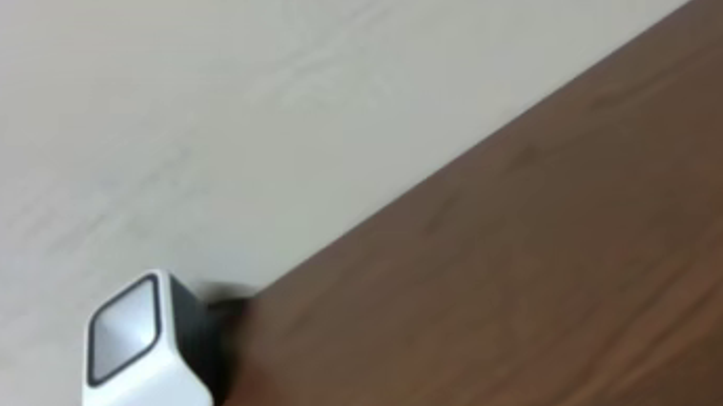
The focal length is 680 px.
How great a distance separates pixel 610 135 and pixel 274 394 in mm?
300

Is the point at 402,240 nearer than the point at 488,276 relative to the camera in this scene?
No

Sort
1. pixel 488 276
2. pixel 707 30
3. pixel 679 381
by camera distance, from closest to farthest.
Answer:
pixel 679 381 < pixel 488 276 < pixel 707 30

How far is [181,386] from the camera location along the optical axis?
0.51 m

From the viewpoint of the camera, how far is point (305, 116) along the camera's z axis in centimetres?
59.7

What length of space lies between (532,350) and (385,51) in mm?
313

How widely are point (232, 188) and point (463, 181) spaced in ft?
0.67

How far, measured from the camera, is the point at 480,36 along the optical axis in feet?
1.88

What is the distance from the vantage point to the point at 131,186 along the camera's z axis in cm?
61.8

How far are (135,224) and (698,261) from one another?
0.48m

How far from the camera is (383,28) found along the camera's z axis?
0.57 metres

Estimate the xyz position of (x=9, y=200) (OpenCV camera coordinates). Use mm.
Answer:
(-290, -1, 622)

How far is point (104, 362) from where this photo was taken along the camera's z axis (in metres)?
0.54

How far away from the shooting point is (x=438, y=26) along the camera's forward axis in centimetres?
56.9

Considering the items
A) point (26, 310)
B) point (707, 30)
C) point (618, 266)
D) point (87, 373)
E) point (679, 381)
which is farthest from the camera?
point (26, 310)

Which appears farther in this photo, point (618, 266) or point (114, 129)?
point (114, 129)

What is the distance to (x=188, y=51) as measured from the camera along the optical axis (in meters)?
0.58

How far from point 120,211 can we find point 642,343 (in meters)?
0.47

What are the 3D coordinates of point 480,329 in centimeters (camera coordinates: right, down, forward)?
(7.0, 7.4, 39.4)

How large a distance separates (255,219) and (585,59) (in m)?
0.33

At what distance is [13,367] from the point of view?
2.242 ft

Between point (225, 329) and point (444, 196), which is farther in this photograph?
point (225, 329)

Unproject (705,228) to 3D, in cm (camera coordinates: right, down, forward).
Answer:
(17.9, 1.3, 33.3)
